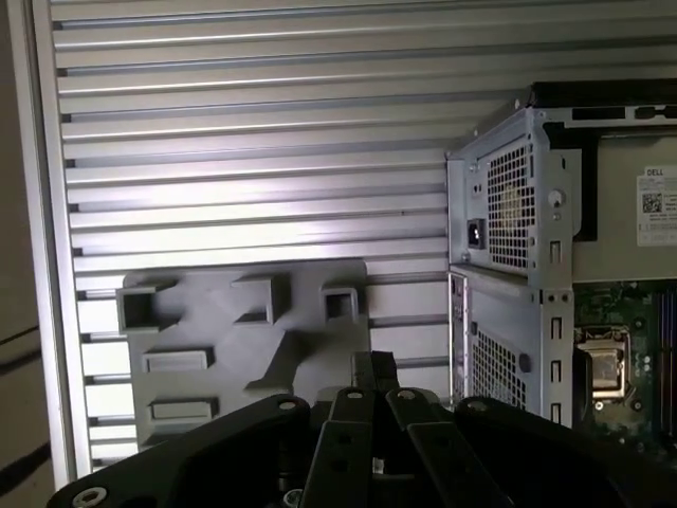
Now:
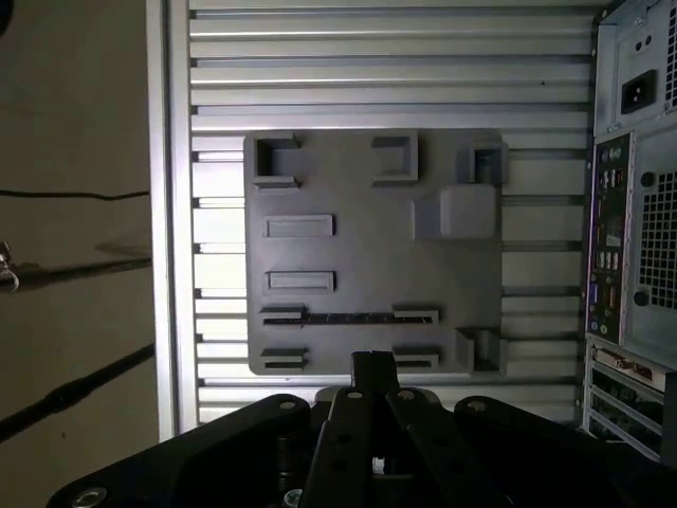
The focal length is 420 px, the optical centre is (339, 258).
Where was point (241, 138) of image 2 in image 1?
[120, 278]
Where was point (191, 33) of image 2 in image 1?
[68, 180]
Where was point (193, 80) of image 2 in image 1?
[72, 225]
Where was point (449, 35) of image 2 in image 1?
[309, 171]
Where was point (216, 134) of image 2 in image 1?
[97, 274]
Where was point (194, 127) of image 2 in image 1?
[76, 268]
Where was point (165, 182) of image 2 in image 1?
[53, 321]
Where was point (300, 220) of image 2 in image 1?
[177, 356]
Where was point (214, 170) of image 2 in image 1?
[99, 307]
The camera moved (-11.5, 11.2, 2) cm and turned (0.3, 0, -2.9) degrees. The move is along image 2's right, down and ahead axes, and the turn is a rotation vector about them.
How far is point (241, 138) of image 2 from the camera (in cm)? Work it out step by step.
Match in image 1: (120, 278)
Lens distortion: small
With the camera's turn undone = (120, 278) rotated by (-0.3, 0, 2.9) degrees = (119, 269)
Shift in y = 269 - 138 = 131 px
Pixels from centre = 269 - 258 = 11 px
Depth = (focal length · move down - pixels from centre · move ahead) / shift = (420 · 11.2 - 11 · 2) / 131 = (4704 - 22) / 131 = 4682 / 131 = 35.7 cm
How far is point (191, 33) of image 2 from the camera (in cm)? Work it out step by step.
Match in image 1: (68, 180)
Lens distortion: small
With the camera's turn undone = (68, 180) rotated by (-0.3, 0, 2.9) degrees = (73, 169)
Shift in y = 169 - 33 = 136 px
Pixels from centre = 169 - 258 = -89 px
Depth = (focal length · move down - pixels from centre · move ahead) / shift = (420 · 11.2 - (-89) · 2) / 136 = (4704 - (-178)) / 136 = 4882 / 136 = 35.9 cm
